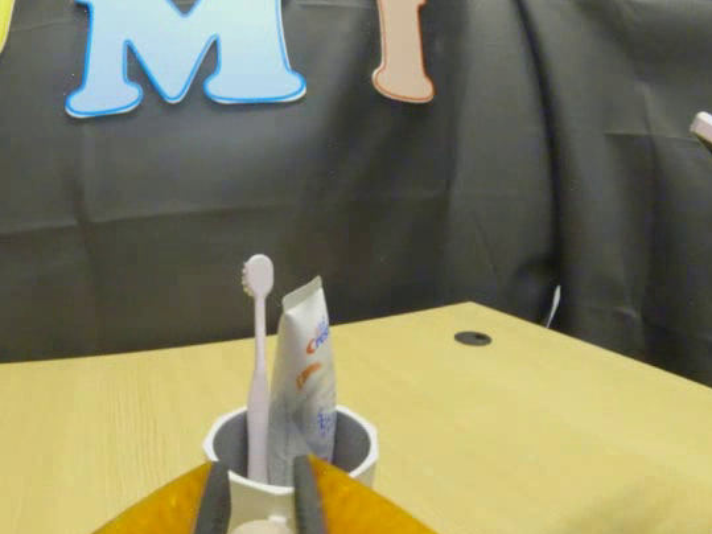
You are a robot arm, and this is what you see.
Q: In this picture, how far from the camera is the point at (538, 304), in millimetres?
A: ~1025 mm
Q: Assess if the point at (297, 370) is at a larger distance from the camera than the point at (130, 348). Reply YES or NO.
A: NO
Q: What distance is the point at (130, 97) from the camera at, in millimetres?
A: ~526 mm
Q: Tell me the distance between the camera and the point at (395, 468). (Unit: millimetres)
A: ~330 mm
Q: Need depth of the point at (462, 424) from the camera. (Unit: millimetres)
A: ~404 mm
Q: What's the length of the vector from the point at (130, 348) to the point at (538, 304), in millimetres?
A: ~946 mm
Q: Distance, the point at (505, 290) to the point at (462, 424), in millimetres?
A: ~653 mm
